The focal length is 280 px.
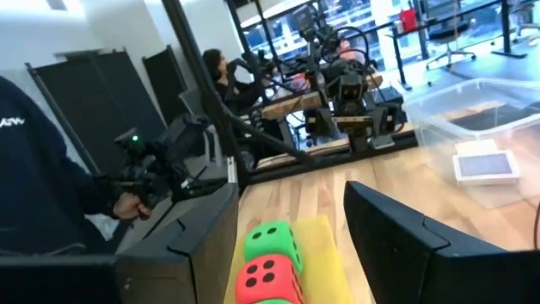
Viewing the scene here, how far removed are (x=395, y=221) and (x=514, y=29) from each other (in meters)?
5.166

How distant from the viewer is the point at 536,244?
378 mm

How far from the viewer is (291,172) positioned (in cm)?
84.0

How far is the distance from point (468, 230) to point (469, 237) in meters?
0.467

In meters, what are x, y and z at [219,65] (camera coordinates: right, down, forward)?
(-0.422, -0.723, 2.349)

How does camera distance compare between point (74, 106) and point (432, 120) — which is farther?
point (74, 106)

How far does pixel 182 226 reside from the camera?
0.072 metres

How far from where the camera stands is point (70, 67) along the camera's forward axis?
106.54 inches

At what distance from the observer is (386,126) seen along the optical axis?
24.94 inches

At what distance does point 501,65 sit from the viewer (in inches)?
130.53

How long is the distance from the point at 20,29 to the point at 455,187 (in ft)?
13.103

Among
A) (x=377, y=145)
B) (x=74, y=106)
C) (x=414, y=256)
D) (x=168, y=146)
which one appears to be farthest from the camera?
(x=74, y=106)

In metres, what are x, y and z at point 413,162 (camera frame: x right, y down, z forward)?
(0.344, 0.025, 0.670)

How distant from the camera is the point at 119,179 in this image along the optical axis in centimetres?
90.4

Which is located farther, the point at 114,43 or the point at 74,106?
the point at 114,43

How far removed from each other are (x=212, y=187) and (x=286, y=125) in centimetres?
105.3

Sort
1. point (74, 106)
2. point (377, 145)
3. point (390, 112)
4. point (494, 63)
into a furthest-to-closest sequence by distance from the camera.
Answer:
1. point (494, 63)
2. point (74, 106)
3. point (377, 145)
4. point (390, 112)

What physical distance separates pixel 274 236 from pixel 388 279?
0.385 meters

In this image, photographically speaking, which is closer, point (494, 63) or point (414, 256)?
point (414, 256)

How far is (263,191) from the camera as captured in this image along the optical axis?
0.811m

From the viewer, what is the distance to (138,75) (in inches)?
138.18

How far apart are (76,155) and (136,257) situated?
308.7cm

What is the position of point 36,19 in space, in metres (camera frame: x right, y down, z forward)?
(-2.577, -1.462, 3.053)
